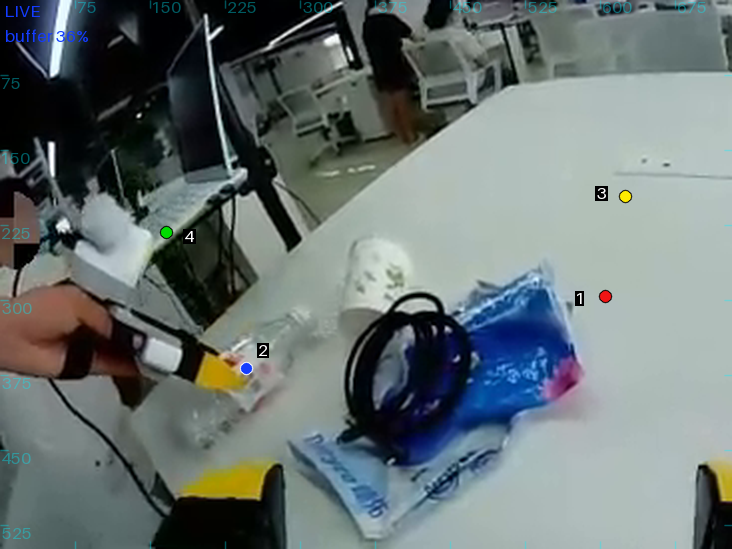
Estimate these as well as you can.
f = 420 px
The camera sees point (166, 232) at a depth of 53.9 centimetres.
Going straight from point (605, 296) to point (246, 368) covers 31.8 centimetres.
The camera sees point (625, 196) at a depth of 40.2 centimetres.
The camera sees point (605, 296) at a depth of 30.3 centimetres.
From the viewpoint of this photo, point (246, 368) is 36.8 centimetres away.
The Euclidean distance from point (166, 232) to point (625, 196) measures 58.5 centimetres.
